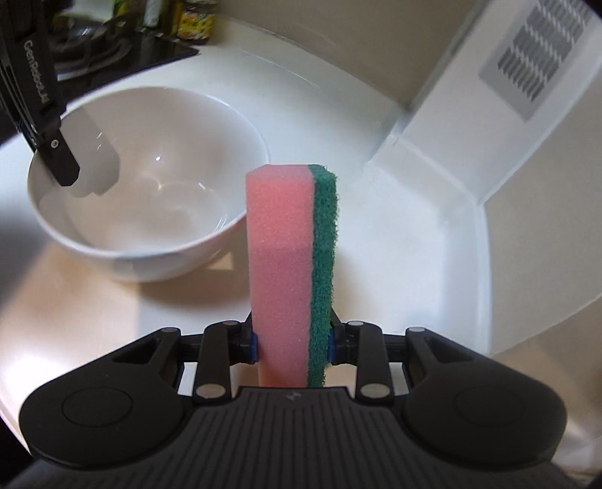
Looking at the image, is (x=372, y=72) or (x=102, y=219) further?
(x=372, y=72)

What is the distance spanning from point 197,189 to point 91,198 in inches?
3.98

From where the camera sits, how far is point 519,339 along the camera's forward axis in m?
0.160

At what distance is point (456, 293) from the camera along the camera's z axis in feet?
0.914

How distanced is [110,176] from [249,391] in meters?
0.238

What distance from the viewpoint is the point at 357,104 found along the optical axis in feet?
1.467

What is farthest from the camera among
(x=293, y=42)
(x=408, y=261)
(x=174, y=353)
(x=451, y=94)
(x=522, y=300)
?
(x=293, y=42)

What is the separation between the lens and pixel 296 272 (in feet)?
0.302

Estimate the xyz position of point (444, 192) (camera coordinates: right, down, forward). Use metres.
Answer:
(0.205, -0.069, 0.334)

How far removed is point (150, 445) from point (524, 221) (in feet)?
1.146

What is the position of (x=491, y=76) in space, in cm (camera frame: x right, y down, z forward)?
(22.0, -18.5, 21.0)

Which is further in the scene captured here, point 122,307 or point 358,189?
point 358,189

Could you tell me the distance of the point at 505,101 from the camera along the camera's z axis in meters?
0.218

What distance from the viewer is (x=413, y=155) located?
0.327 m

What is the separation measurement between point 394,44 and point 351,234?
32.1 cm

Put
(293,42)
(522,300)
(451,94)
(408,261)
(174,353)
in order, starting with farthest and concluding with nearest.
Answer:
(293,42) → (408,261) → (451,94) → (522,300) → (174,353)

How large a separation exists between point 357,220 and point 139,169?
0.259 meters

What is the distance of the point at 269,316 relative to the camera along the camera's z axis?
0.097 m

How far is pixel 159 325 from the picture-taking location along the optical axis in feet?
0.671

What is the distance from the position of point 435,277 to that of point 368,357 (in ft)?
1.041

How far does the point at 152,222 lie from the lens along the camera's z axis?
9.07 inches

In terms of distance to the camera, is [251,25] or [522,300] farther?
[251,25]

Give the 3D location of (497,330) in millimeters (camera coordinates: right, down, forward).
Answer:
(184, 78, 193)
